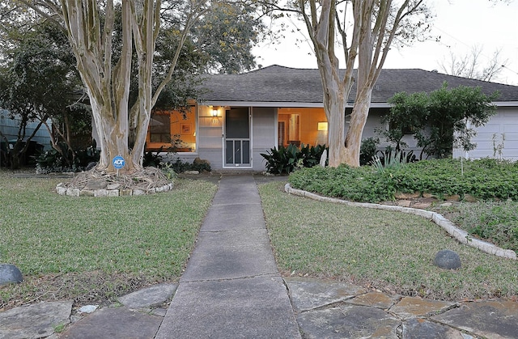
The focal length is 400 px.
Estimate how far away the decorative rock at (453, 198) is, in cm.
685.5
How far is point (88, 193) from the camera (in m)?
8.312
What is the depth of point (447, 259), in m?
3.846
